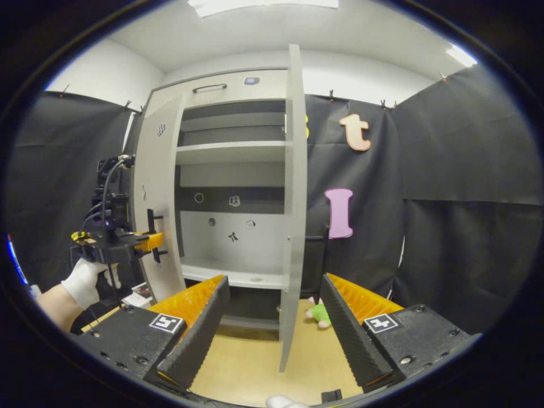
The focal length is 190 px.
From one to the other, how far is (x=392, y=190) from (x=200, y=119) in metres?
1.12

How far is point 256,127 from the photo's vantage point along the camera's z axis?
0.73 meters

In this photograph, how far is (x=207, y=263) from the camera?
754 mm

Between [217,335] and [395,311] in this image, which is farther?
[217,335]

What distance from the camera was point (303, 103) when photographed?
19.3 cm

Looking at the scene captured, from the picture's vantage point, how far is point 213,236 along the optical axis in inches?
32.78

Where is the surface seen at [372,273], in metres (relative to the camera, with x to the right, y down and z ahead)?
(0.664, 0.519, 0.984)

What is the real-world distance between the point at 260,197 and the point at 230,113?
42.9 cm

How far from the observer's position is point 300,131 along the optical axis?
0.20m

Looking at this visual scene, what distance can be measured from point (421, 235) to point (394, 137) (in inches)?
28.70

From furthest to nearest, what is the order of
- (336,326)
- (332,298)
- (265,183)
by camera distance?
(265,183) → (332,298) → (336,326)

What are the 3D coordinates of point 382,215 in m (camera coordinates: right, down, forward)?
(0.678, 0.077, 0.965)

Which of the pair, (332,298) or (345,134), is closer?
(332,298)

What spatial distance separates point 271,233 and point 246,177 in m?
0.31

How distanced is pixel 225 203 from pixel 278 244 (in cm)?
32.6

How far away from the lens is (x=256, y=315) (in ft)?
1.94

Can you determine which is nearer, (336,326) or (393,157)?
(336,326)

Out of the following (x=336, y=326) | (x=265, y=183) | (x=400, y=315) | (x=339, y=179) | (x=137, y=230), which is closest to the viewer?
(x=400, y=315)

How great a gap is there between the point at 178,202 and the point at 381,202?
3.735ft

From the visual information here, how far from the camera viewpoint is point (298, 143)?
0.20 metres

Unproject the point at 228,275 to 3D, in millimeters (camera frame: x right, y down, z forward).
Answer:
(-160, 297, 606)

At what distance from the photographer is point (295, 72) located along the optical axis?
188mm

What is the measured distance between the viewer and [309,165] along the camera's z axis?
38.78 inches
